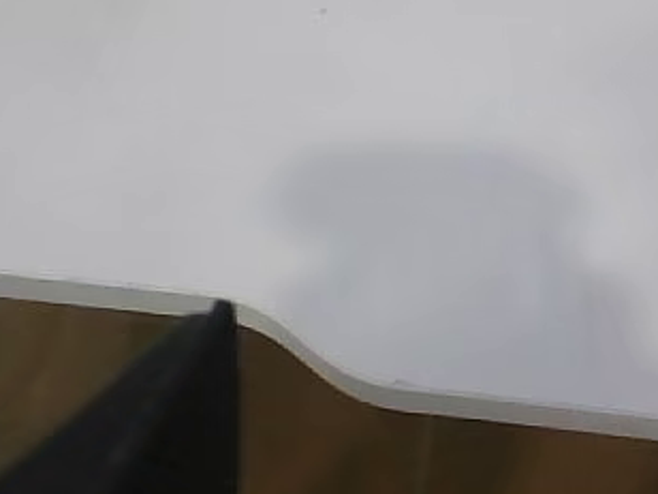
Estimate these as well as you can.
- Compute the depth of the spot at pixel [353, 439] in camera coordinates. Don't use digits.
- One thousand one hundred eighty-nine millimetres
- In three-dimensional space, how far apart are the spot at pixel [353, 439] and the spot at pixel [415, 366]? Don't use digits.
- Eight hundred sixty-six millimetres
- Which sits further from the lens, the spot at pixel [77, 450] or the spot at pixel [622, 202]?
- The spot at pixel [622, 202]
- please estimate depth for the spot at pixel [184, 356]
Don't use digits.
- One hundred seven millimetres
